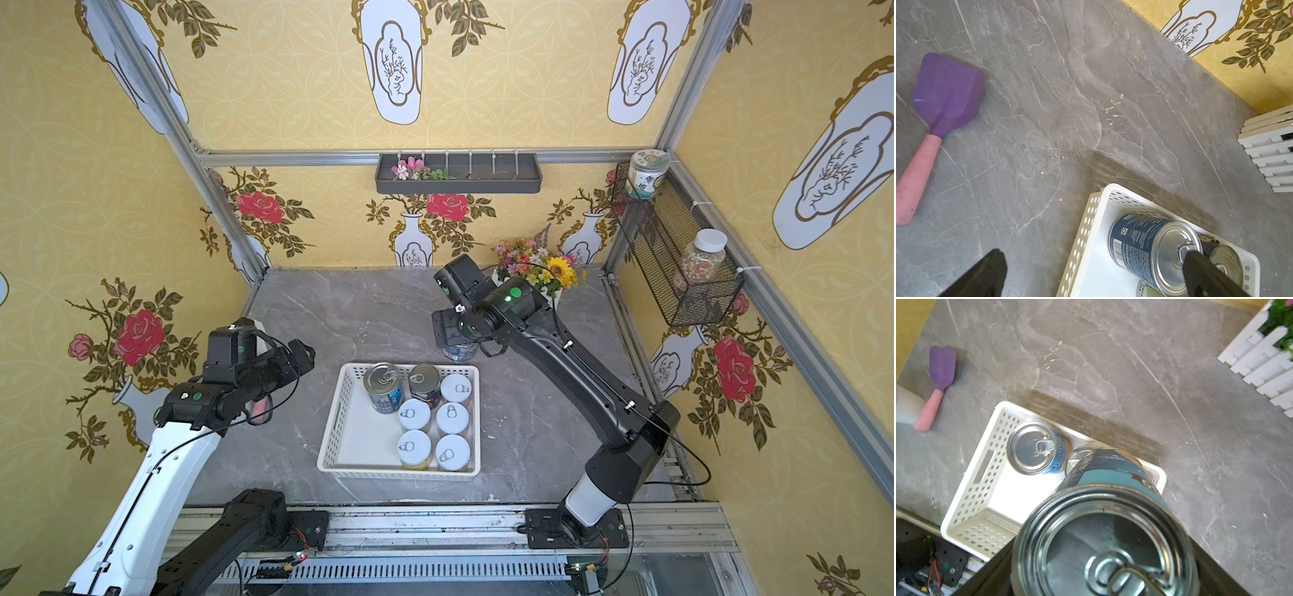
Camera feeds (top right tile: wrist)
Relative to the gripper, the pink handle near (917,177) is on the left.
